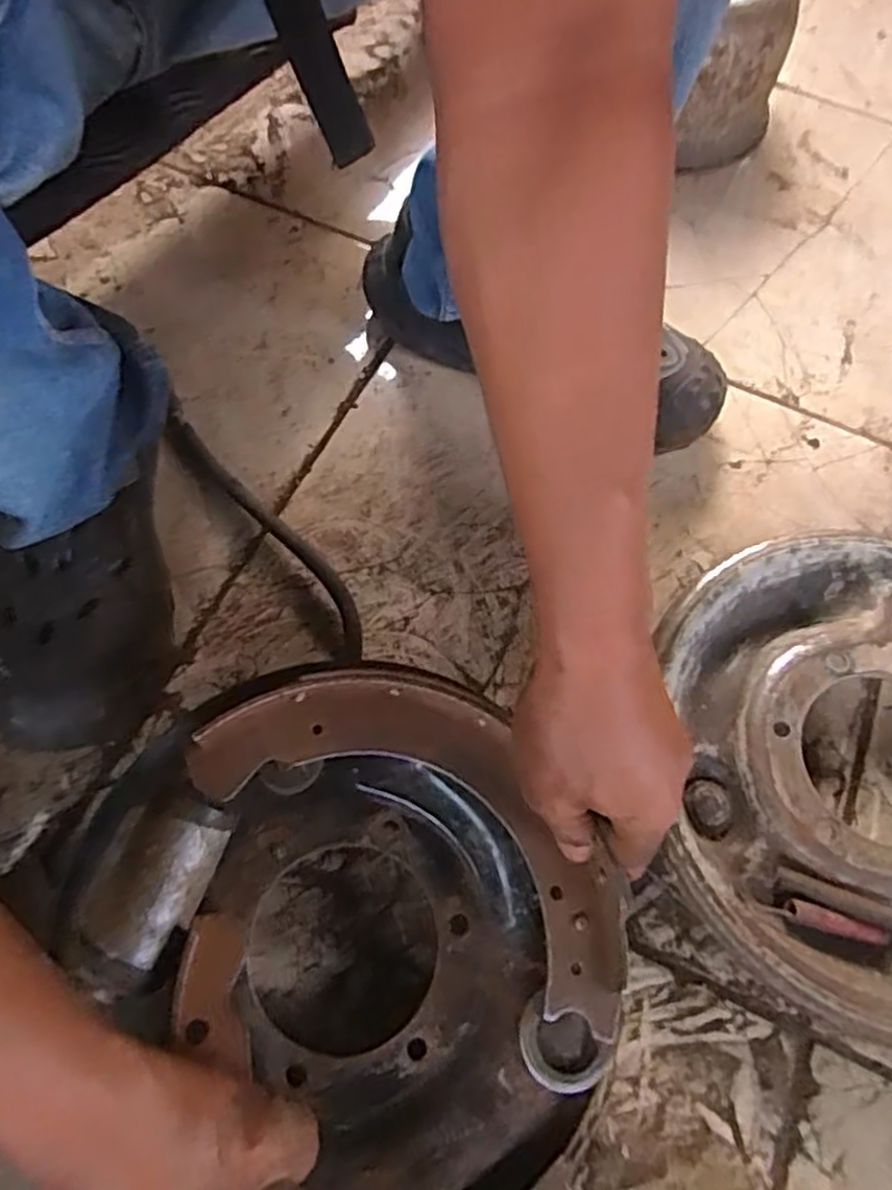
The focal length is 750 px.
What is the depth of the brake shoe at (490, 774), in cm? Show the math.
Opposite edges: (193, 734), (621, 1004)
Actual size parallel to the image plane: about 23.9 cm
Size in the image = sqrt((621 - 193)^2 + (1004 - 734)^2) = 506 px
Depth = focal length * actual size / size in the image = 750 * 23.9 / 506 = 35.4 cm
